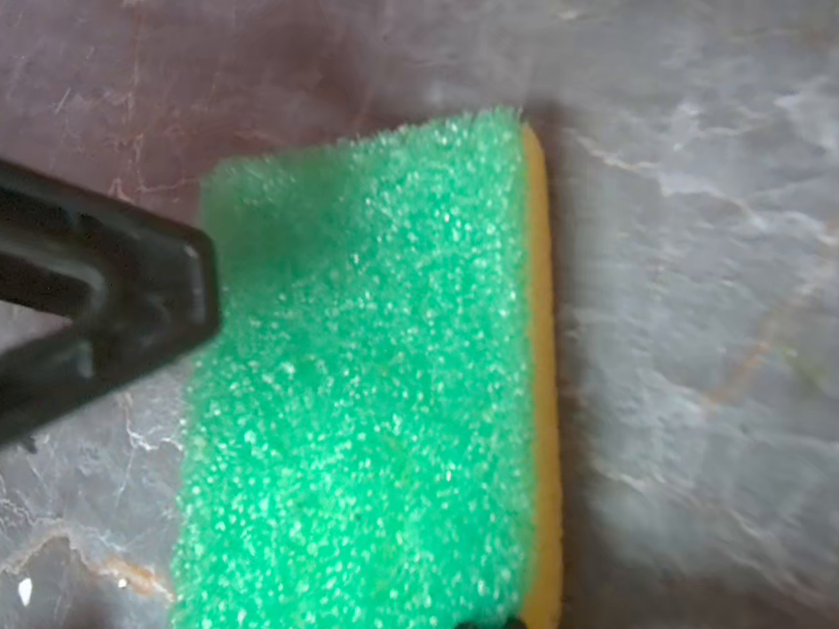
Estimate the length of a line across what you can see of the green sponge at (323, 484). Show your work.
Physical span ≈ 7.4 cm
Endpoints: (181, 473), (561, 504)
Apparent span = √((561 − 181)² + (504 − 473)²) = 381 px
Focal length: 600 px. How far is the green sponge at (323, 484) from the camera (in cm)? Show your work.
Depth = focal length × physical span / apparent span = 600 × 7.4 / 381 = 11.7 cm
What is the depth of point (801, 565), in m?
0.093
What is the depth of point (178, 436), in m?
0.152
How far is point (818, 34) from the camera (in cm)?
10.9
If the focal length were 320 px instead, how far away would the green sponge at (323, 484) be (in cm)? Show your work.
Depth = focal length × physical span / apparent span = 320 × 7.4 / 381 = 6.2 cm
